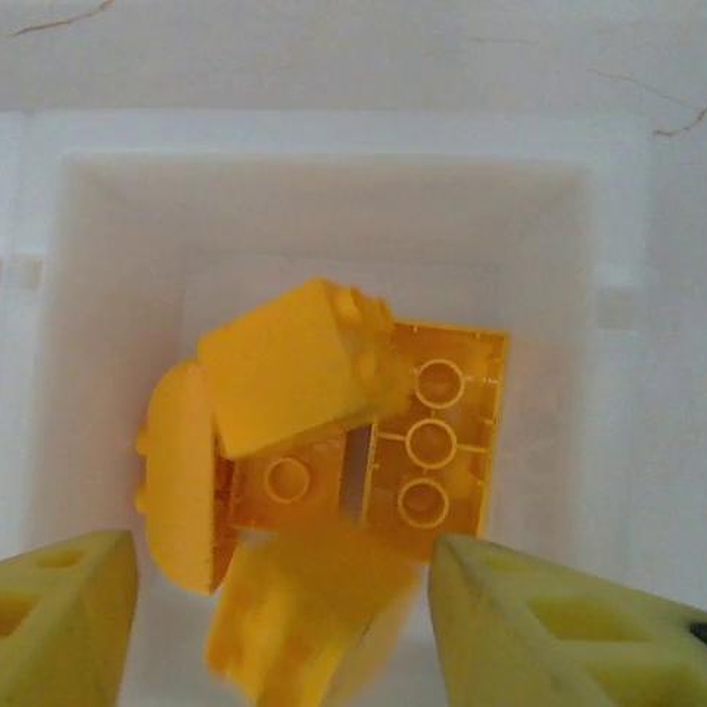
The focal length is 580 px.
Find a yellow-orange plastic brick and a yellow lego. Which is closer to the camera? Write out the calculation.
Yellow-orange plastic brick: pixel (282, 489), depth ≈ 15.8 cm
Yellow lego: pixel (301, 371), depth ≈ 12.9 cm
Depths: 12.9 < 15.8
Closer: yellow lego
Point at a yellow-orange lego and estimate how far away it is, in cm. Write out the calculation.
Location: (429, 475)
Edges: (372, 435), (492, 451)
Apparent size = √((492 - 372)² + (451 - 435)²) = 121 px
Real size ≈ 3.1 cm
Depth = focal length · real size / apparent size = 580 · 3.1 / 121 = 14.9 cm
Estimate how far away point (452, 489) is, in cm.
15.1
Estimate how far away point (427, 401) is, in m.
0.152
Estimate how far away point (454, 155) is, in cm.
10.9
